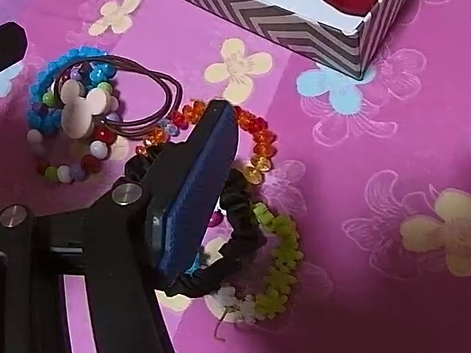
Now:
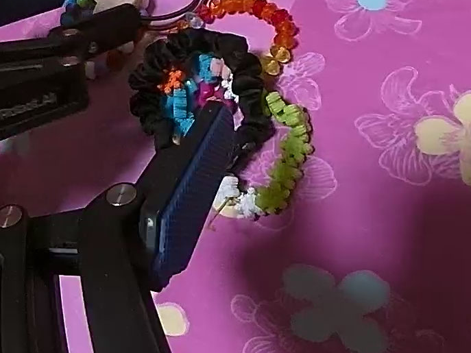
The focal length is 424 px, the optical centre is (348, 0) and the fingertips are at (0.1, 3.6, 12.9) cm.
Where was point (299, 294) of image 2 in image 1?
out of view
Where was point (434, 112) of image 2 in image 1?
[417, 212]
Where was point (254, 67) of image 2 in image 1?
[238, 182]
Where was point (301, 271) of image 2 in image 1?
out of view
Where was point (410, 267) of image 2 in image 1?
[409, 350]
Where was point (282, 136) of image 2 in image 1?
[272, 245]
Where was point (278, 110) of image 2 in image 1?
[266, 221]
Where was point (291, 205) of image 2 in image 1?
[290, 308]
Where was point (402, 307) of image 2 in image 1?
out of view
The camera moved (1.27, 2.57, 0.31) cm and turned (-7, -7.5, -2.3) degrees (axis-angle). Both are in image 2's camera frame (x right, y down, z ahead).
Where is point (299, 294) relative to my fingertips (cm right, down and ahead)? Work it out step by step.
Match in image 1: out of view, so can't triangulate
Estimated depth ≈ 12.6 cm
Right of the camera ≈ -1.8 cm
Down from the camera ≈ 10.6 cm
Offset = (right, down, depth) − fingertips = (-1.8, 10.6, 12.6) − (0.1, 3.6, 12.9) = (-1.9, 7.0, -0.3) cm
Between the fingers? no
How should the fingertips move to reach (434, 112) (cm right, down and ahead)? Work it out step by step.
Match in image 1: (417, 212)
Lens distortion: too large to triangulate
Estimated depth ≈ 16.2 cm
Right of the camera ≈ 3.4 cm
Down from the camera ≈ 4.4 cm
Offset = (right, down, depth) − fingertips = (3.4, 4.4, 16.2) − (0.1, 3.6, 12.9) = (3.3, 0.8, 3.3) cm
Between the fingers? no
